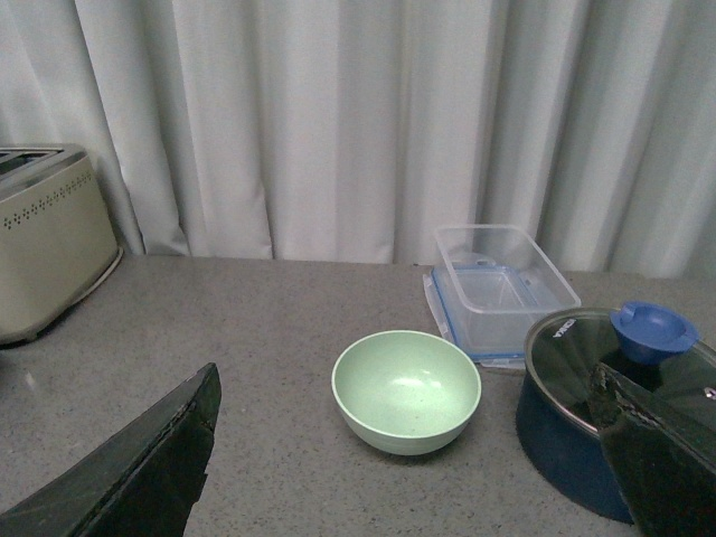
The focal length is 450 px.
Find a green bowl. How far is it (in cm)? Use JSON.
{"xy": [406, 386], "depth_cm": 45.9}
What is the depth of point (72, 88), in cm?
58.8
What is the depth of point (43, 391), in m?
0.48
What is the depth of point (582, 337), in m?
0.41
